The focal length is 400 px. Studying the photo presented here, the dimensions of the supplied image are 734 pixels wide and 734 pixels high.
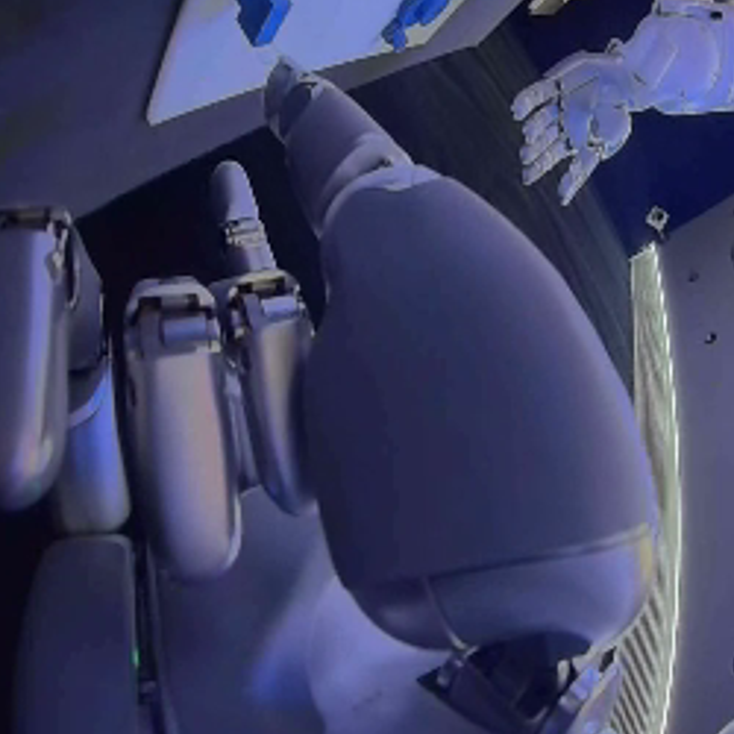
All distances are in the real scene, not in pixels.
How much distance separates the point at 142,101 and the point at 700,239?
309.7 cm

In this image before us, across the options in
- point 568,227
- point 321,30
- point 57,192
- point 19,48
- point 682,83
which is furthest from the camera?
point 568,227

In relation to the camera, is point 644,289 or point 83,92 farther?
point 644,289

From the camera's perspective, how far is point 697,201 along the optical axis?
85.07 inches

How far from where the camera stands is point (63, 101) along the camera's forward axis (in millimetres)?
118

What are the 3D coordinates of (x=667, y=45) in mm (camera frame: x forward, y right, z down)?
(295, 337, -253)

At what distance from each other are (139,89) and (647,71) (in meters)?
0.473

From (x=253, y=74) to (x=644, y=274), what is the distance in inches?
117.72

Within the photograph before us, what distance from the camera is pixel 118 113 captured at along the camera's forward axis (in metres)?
0.155

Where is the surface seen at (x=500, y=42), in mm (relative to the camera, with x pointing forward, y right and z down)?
(1822, 785, -1415)

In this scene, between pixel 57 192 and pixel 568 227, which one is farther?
pixel 568 227

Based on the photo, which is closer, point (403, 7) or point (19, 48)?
point (19, 48)

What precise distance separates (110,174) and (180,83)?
72 millimetres

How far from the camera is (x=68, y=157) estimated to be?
151 millimetres

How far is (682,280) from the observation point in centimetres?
206.1

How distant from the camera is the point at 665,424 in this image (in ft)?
5.371

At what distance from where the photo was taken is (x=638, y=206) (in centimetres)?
238.5

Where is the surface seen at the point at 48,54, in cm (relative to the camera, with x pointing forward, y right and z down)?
(9.3, -11.6, -8.2)

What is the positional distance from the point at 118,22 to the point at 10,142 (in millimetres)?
63

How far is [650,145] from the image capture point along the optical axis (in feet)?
6.983

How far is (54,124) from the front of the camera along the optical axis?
12.4 centimetres

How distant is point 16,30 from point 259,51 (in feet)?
0.482

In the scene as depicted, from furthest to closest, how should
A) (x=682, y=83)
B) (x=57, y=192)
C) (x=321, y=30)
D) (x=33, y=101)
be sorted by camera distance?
(x=682, y=83), (x=321, y=30), (x=57, y=192), (x=33, y=101)
